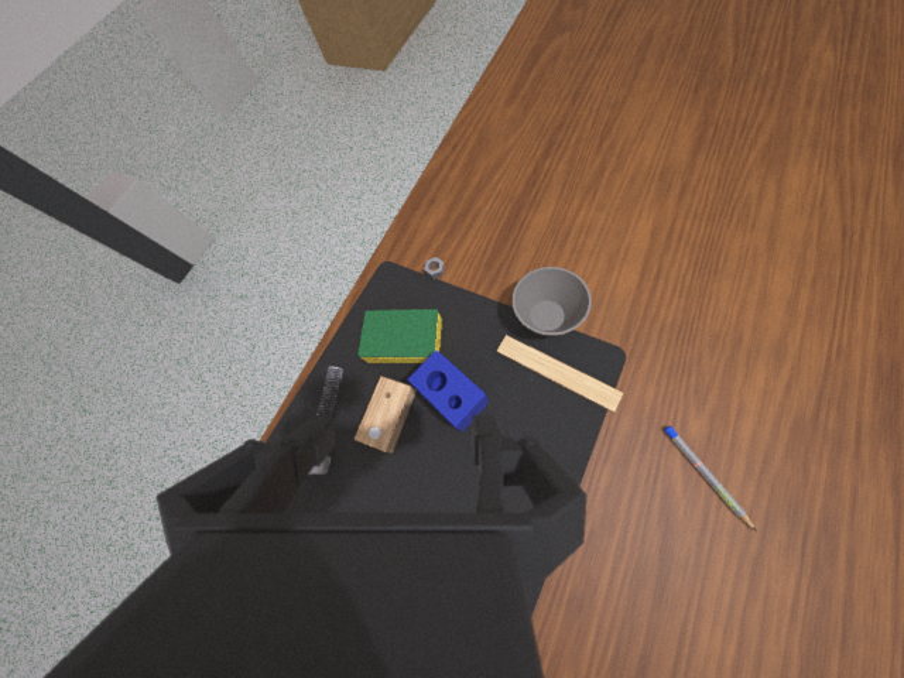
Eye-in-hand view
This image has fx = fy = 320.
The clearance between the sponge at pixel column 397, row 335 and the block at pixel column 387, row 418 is 1 inch.
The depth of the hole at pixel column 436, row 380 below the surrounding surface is 1 inch.
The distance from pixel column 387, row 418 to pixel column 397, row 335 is 4 inches.
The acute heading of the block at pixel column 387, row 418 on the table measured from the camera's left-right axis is 70°.
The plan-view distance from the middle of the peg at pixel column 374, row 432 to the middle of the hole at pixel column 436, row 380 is 4 inches.
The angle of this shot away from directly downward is 23°.
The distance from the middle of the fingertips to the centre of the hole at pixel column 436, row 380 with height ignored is 3 inches.
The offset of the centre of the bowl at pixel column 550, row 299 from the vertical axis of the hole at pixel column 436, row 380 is 6 inches.
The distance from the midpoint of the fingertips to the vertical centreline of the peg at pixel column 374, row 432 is 4 inches.
